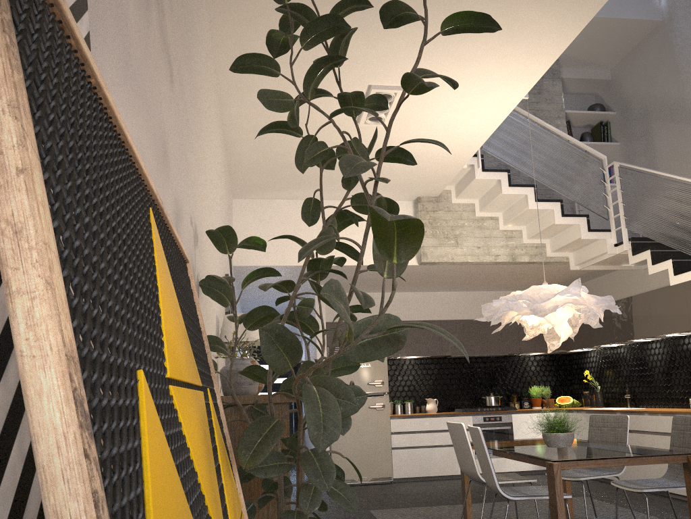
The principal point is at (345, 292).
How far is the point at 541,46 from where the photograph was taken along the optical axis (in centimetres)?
425

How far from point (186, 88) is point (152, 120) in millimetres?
916

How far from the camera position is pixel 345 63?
4.36 meters

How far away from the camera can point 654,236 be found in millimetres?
5925

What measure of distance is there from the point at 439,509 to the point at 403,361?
322 centimetres

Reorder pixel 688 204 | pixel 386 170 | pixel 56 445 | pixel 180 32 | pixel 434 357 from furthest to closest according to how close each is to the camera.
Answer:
pixel 434 357
pixel 386 170
pixel 688 204
pixel 180 32
pixel 56 445

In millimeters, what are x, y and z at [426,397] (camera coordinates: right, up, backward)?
(1222, -1569, -8977)

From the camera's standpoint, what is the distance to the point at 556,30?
13.3 ft

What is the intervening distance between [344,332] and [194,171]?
155cm

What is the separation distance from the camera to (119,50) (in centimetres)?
127

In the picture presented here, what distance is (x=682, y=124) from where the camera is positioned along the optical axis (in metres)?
6.87

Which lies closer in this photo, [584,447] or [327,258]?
[327,258]

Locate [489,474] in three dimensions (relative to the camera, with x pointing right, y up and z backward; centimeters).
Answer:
(97, -123, -404)

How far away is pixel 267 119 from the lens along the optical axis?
17.0 feet

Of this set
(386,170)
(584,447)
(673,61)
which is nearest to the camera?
(584,447)

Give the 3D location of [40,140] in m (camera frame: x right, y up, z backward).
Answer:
(-0.24, 0.12, -0.47)

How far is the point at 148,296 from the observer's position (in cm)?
88

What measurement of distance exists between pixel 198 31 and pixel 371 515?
464 centimetres

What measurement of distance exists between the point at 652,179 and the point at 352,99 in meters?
4.72

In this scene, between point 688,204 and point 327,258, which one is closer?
point 327,258

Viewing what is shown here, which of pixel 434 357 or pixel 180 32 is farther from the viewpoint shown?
pixel 434 357

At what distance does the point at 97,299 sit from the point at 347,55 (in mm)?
4090

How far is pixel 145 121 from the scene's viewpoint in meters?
1.57
